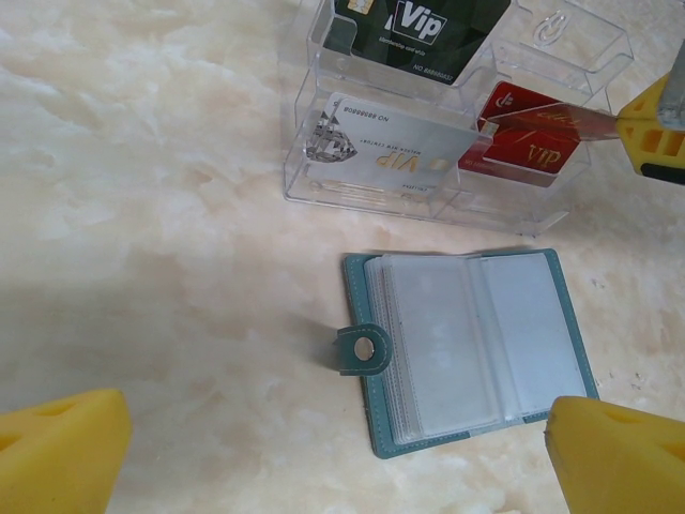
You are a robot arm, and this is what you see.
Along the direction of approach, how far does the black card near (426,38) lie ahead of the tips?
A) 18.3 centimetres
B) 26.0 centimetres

A

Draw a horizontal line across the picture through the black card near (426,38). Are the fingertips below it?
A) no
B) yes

B

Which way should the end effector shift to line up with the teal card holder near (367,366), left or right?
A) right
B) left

A

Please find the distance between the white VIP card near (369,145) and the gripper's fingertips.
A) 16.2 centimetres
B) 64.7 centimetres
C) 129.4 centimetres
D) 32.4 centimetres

A

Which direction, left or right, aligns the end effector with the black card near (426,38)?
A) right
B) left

A

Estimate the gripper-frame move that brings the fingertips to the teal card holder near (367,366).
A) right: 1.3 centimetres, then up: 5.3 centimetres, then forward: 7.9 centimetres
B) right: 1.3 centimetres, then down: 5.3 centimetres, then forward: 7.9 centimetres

B

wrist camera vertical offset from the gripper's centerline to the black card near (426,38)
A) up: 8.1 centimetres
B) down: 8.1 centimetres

A

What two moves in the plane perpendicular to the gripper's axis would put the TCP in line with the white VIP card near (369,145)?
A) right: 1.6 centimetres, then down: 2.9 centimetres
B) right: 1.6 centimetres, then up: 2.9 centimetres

B

